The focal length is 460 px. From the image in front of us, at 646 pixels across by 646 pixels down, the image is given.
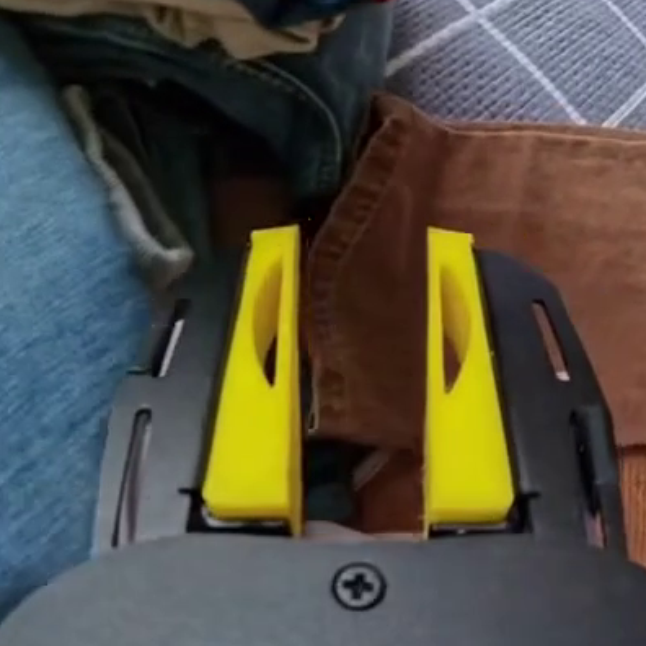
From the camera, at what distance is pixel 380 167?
34.1 cm

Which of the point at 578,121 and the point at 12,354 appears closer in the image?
the point at 12,354

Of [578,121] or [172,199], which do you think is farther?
[578,121]

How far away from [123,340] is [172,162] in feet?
0.718

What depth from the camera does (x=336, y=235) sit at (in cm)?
35.8

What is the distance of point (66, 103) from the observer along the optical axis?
0.256m

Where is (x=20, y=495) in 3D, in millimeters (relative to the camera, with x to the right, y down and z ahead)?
(-129, 78, 170)

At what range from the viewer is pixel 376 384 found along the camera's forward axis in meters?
0.418

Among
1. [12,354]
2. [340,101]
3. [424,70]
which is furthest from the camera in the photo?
[424,70]

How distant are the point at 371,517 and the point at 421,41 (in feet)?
1.762

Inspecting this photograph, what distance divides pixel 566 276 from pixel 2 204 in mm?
497

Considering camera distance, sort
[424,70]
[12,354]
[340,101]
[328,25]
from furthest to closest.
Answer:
1. [424,70]
2. [340,101]
3. [328,25]
4. [12,354]

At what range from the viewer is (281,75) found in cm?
29.7

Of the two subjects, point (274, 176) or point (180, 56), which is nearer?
point (180, 56)

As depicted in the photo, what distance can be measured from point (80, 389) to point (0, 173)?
0.390 ft

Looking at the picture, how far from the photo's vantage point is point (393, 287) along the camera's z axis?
0.432 m

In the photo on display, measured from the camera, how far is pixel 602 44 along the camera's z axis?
1.673ft

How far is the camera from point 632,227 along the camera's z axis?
467 mm

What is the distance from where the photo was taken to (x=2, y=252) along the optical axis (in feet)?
0.627

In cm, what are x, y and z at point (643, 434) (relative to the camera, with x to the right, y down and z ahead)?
(35.8, 14.3, 44.3)

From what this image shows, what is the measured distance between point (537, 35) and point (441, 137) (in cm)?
25.8

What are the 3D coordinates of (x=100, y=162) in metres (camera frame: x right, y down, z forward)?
(-0.141, -0.094, 0.256)

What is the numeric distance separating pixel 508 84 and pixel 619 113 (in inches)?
6.92
